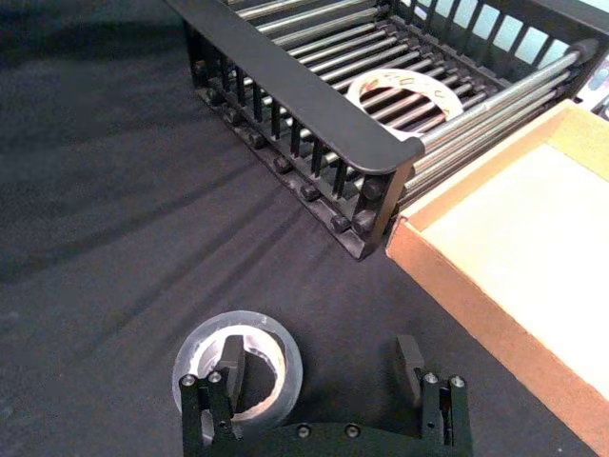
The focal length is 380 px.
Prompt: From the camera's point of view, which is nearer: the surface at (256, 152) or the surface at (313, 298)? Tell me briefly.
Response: The surface at (313, 298) is closer to the camera.

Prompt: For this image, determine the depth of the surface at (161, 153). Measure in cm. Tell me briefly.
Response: 27.9 cm, roughly.

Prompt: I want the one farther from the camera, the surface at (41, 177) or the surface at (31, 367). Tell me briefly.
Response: It would be the surface at (41, 177).

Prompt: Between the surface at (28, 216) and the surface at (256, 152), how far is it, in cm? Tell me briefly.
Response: Looks like 15.6 cm.

